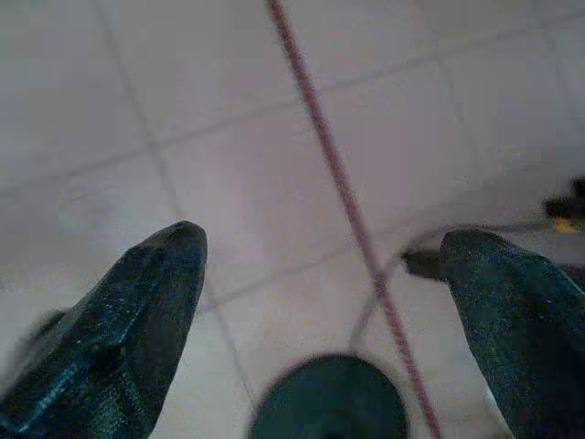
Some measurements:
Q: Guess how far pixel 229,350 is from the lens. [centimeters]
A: 66.1 centimeters.
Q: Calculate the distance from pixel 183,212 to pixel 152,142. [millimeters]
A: 134 millimeters.
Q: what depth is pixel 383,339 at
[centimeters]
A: 71.5 centimeters.
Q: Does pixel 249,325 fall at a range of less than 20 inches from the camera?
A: Nope.
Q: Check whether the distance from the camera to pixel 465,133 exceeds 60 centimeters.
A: Yep.
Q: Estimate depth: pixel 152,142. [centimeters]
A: 64.6 centimeters.
